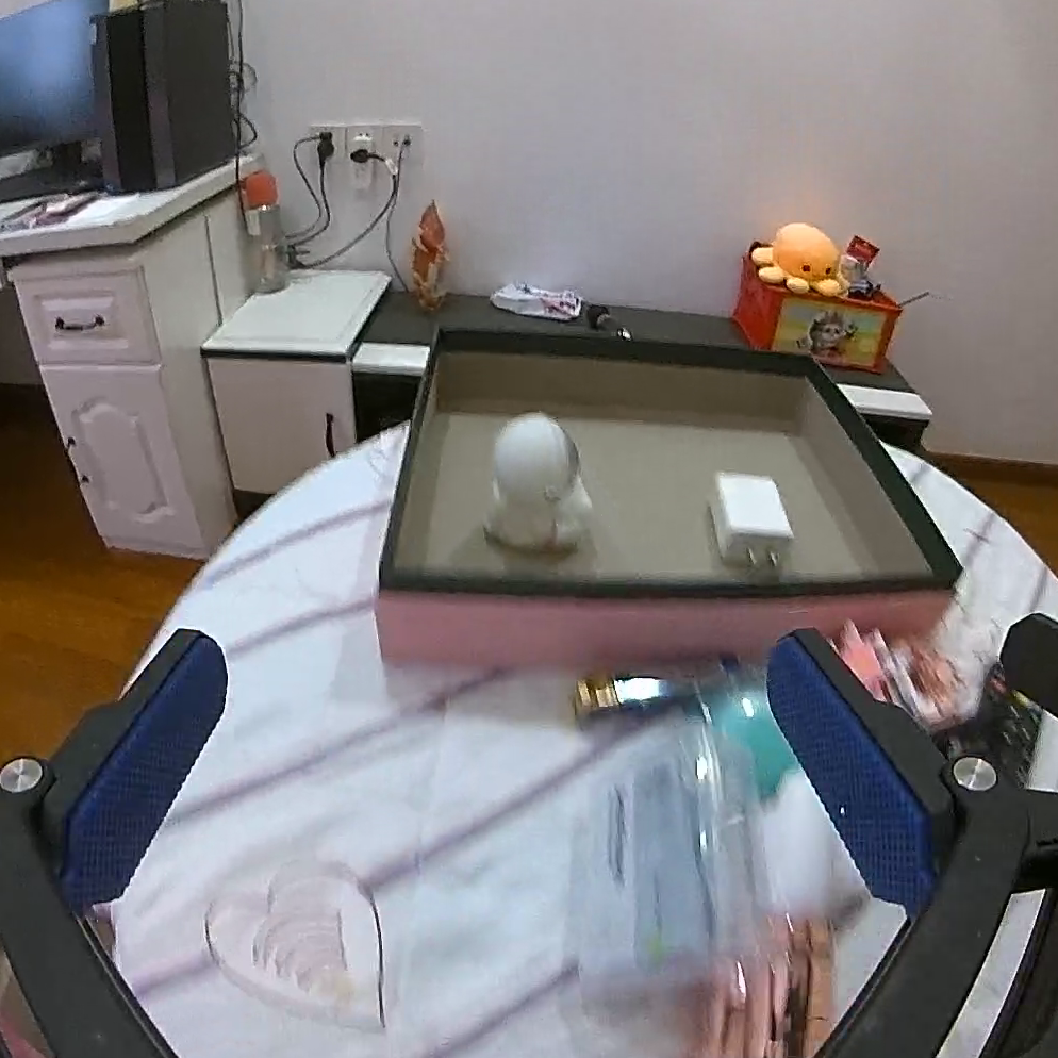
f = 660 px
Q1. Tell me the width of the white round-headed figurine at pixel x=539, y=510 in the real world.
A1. Something like 4.7 cm.

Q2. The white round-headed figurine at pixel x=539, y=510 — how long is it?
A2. I'd guess 7.1 cm.

